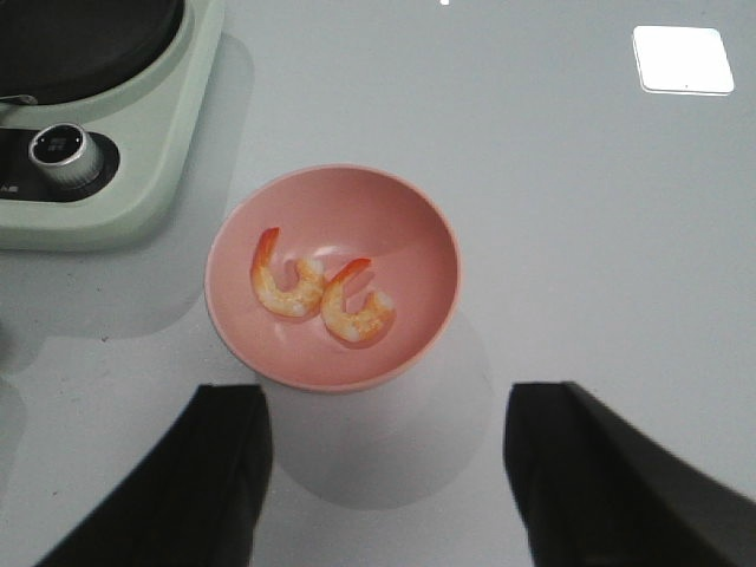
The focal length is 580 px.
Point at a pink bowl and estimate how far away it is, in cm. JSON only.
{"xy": [337, 213], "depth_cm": 35.1}
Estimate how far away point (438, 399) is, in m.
0.332
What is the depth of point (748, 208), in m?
0.387
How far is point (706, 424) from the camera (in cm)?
32.1
